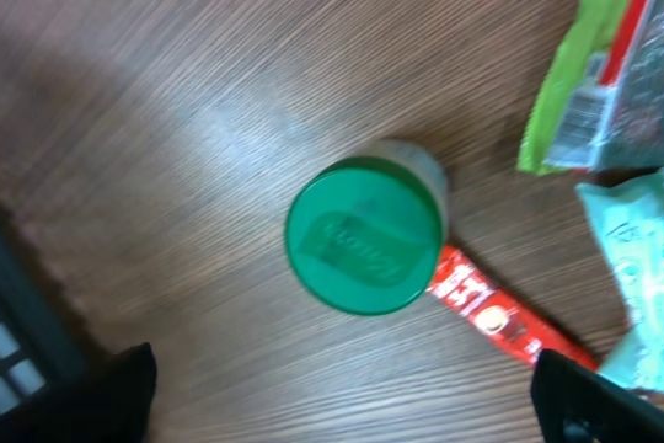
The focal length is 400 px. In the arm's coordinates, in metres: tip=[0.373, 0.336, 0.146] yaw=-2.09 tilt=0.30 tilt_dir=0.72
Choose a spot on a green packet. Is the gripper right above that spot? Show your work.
Green packet: pixel (588, 38)
Spot straight below the gripper: (394, 251)
Error right in the image ≈ 0.071 m
Error up in the image ≈ 0.083 m
Image right, in the arm's axes = (cos(yaw), sin(yaw)) = (cos(-2.09), sin(-2.09)) = (-0.496, -0.868)
Image up, in the arm's axes = (-sin(yaw), cos(yaw)) = (0.868, -0.496)
Move = error right * image right + error up * image up = 0.071 * (-0.496, -0.868) + 0.083 * (0.868, -0.496) = (0.037, -0.103) m
New position = tip + move = (0.373, 0.336) + (0.037, -0.103) = (0.410, 0.233) m
Length of the move = sqrt(0.037^2 + (-0.103)^2) = 0.109 m
Lined up (within 0.02 m)? 0.109 >= 0.02, so no
